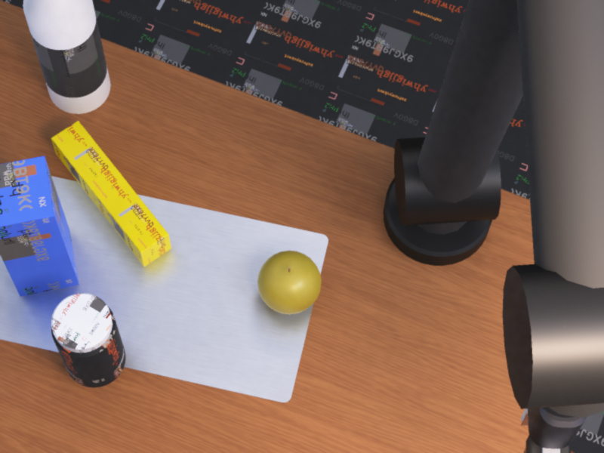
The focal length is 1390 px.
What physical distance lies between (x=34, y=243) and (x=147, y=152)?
0.810ft

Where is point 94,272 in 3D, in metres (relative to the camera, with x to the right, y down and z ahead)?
(-0.240, 0.054, 1.608)

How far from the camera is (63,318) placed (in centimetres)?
144.5

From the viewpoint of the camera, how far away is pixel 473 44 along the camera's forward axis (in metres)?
1.15

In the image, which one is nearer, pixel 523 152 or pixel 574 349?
pixel 574 349

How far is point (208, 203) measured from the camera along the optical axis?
1647 millimetres

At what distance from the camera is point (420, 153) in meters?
1.47

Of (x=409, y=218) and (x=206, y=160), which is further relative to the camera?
(x=206, y=160)

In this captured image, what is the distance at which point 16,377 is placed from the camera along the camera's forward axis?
155.7 cm

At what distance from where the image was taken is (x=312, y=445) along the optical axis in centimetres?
153.1

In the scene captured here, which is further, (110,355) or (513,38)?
(110,355)

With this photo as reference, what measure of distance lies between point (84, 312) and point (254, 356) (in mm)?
220

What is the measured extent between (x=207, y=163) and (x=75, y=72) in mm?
192

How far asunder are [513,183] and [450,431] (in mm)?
995

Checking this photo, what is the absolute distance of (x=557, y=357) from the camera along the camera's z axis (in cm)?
88.7

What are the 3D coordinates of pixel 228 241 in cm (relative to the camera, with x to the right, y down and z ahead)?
(-8.6, 1.7, 162.7)

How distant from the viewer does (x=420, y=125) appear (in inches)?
98.70
